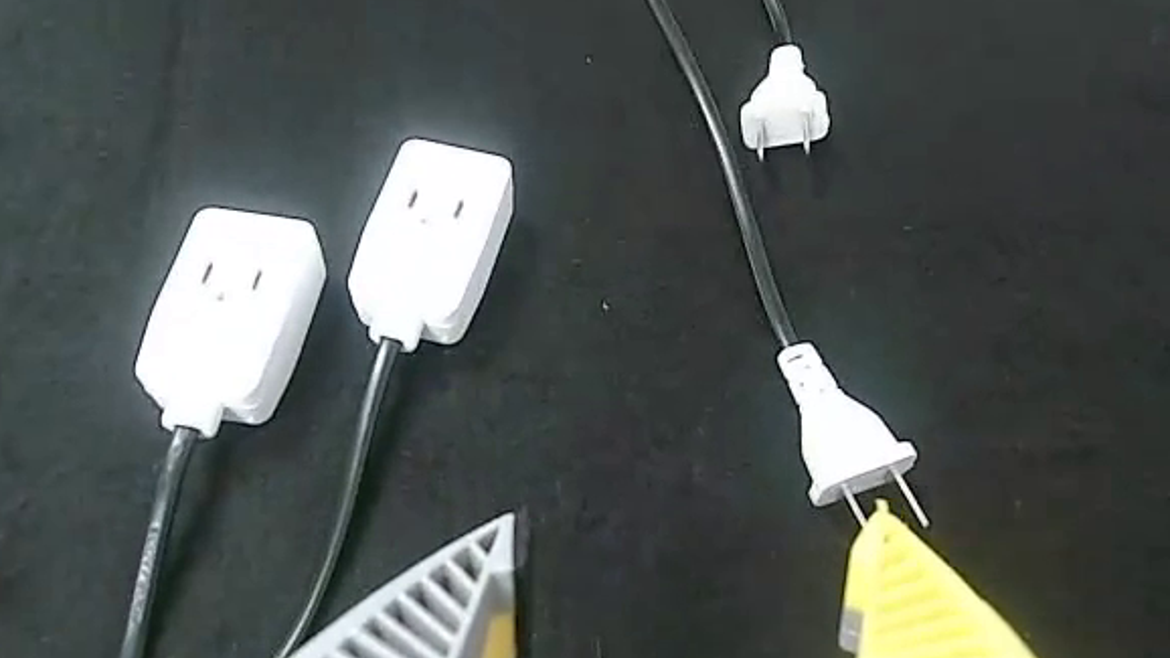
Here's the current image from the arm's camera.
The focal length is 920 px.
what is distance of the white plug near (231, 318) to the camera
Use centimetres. Somewhere near 21.0 cm.
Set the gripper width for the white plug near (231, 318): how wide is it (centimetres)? Something like 3.3 cm.
